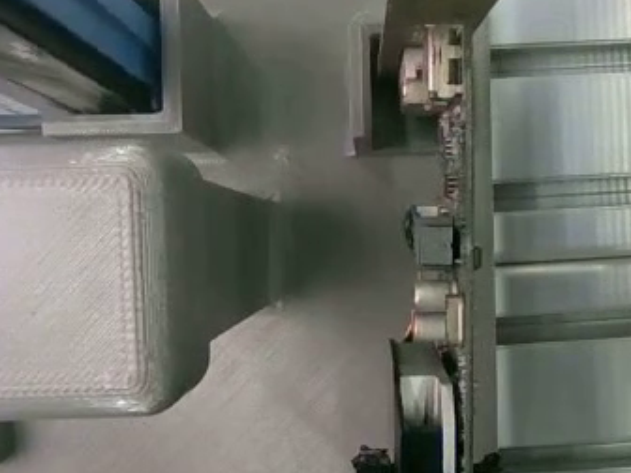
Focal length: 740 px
In this image, which is closer: point (461, 438) or point (365, 413)?
point (461, 438)
What's the distance to point (92, 147) from the camera position (centimeters)?
7.8 cm
Compute the depth of point (538, 340) in camera coordinates. Answer in centimeters.
21.8 cm
How much distance separates the camera from point (147, 289) (centimeters)?
7.7 cm
i need the depth for point (363, 222)
Answer in centimeters.
21.7 cm
how far away is point (538, 340) from point (147, 289)
Answer in centimeters.
16.7 cm
Tell me the distance from the viewpoint to point (34, 181). Answer in centimeters.
7.7 cm
